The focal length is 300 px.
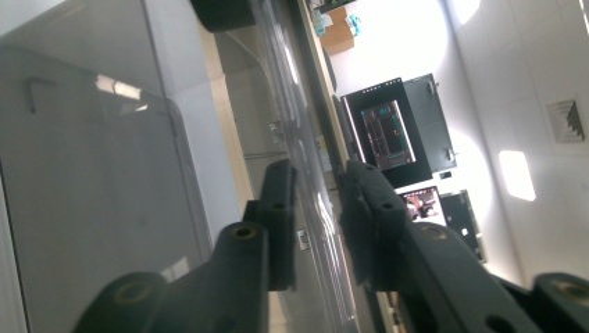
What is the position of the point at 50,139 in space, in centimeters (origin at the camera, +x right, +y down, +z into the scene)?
(-14.1, -1.6, 17.4)

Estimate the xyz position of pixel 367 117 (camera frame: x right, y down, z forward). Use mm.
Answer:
(427, -286, 1736)

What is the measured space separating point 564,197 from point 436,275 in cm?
337.2

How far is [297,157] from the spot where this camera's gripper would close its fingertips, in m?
0.02

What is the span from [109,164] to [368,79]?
3.81 m

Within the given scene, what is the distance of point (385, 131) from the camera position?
1705 mm

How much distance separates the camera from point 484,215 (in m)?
3.54

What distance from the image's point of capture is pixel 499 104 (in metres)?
3.04

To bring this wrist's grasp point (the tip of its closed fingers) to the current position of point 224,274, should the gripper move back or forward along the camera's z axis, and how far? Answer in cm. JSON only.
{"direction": "back", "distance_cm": 5.4}

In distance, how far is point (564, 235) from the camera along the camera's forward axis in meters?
2.66

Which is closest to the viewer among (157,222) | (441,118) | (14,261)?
(14,261)

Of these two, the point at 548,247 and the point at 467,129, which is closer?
the point at 548,247

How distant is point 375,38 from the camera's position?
3678 millimetres

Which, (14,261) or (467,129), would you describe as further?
(467,129)

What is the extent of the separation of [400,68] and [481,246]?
7.633 feet

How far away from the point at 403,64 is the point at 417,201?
253.5 cm

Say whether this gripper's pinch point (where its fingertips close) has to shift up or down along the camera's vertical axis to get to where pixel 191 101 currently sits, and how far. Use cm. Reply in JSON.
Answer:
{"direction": "up", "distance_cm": 8.0}

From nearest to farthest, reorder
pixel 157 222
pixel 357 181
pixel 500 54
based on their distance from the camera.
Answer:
pixel 357 181 < pixel 157 222 < pixel 500 54

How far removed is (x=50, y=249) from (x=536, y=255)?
412.5 cm

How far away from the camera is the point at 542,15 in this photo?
2246mm

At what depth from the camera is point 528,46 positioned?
96.44 inches

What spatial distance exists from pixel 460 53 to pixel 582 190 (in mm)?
1915

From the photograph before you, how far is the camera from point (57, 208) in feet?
0.55

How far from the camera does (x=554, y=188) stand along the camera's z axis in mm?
2611

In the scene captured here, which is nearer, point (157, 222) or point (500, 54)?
point (157, 222)

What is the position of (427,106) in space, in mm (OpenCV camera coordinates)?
(1565, -710, 3510)

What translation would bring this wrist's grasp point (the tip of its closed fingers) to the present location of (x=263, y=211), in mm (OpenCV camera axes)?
(-17, 3, -35)
